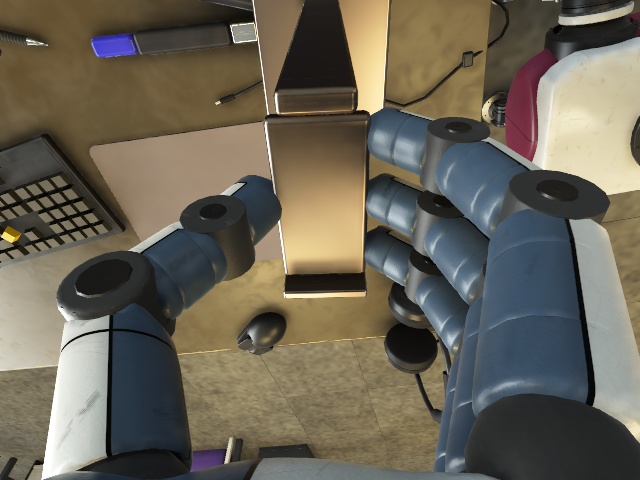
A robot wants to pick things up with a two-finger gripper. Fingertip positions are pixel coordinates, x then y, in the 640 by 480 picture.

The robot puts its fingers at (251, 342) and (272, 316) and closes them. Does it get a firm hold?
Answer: No

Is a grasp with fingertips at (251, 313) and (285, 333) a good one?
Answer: Yes

